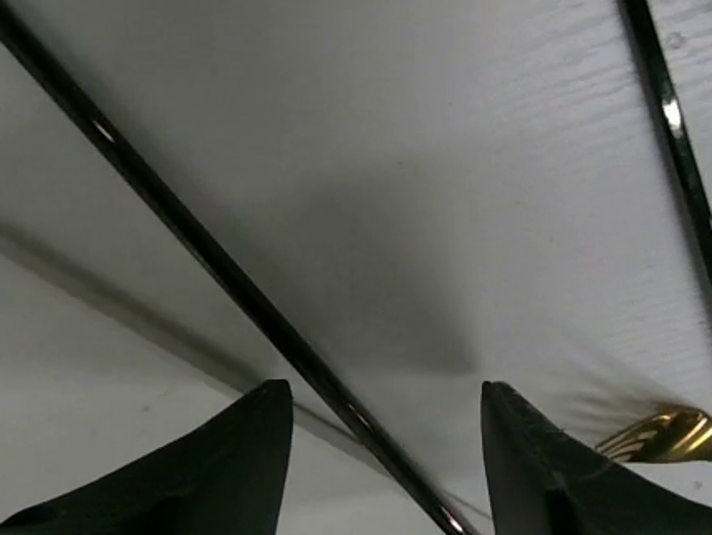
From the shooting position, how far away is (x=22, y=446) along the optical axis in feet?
0.56

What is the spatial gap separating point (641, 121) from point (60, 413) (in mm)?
145

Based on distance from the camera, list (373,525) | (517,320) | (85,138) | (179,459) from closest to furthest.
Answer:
(179,459) → (85,138) → (517,320) → (373,525)

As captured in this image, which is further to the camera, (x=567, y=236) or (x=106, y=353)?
(x=106, y=353)

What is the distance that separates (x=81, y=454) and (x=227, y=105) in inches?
4.29

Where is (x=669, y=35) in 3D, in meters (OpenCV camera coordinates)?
(0.050, -0.037, 0.103)

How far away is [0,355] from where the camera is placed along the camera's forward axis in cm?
14.9

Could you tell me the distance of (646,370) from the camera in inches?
5.92

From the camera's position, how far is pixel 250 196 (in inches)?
4.83

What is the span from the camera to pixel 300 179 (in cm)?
12.1

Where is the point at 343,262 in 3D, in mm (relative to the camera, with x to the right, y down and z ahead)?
(-2, -1, 132)

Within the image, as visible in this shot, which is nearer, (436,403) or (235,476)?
(235,476)

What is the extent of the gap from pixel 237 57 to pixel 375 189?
0.03m

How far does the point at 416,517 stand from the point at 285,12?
0.485ft

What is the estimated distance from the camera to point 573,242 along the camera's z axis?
0.13m

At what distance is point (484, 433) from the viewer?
0.13 metres

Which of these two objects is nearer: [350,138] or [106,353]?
[350,138]

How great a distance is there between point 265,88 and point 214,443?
0.06 m

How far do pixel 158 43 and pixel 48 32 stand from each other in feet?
0.05

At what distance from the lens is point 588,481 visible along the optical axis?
81mm

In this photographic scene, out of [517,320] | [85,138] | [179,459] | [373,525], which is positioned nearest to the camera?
[179,459]

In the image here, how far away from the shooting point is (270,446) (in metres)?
0.13

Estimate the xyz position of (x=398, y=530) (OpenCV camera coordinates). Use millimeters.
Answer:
(13, 82, 196)
